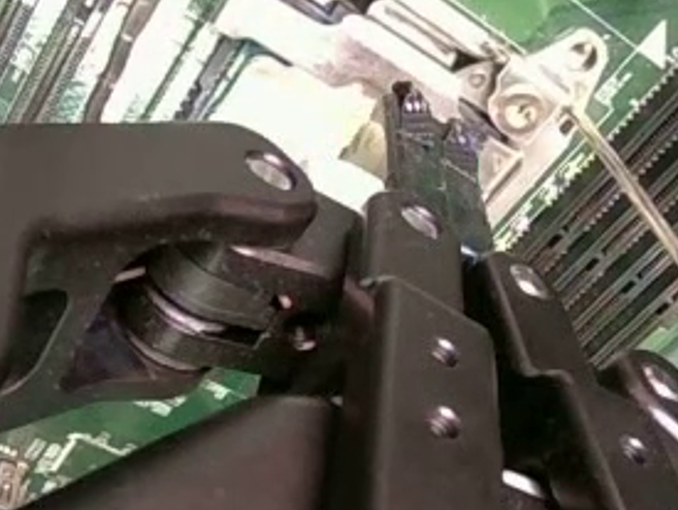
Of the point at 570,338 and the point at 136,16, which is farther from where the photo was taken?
the point at 136,16

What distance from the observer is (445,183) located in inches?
5.87

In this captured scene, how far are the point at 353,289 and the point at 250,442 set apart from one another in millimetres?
34

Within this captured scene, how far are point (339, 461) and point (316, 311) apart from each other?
0.04 m

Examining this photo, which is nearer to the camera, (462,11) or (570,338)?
(570,338)

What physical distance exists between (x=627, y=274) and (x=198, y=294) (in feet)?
0.37

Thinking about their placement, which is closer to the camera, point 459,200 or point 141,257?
point 141,257

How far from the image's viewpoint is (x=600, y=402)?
0.11 m

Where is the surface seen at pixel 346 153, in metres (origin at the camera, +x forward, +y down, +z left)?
(0.165, -0.016, -0.001)

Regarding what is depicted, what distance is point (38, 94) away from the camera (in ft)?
0.56

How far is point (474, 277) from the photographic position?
133mm

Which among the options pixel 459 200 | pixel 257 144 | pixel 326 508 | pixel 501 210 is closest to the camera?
pixel 326 508

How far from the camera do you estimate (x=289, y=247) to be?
0.12m

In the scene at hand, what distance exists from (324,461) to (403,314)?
21 mm

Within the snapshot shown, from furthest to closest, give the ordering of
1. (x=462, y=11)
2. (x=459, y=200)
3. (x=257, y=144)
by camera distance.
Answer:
(x=462, y=11)
(x=459, y=200)
(x=257, y=144)

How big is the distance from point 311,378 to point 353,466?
0.03 metres

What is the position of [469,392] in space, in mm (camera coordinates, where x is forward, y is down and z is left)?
(95, 14, -13)

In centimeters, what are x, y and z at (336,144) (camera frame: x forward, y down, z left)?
(17.4, -1.9, 0.0)

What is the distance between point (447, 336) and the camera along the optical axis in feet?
0.34

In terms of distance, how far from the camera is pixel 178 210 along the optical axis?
0.10 metres

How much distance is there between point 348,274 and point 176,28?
0.07m

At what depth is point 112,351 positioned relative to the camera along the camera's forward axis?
0.11 metres

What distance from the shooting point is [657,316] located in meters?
0.21
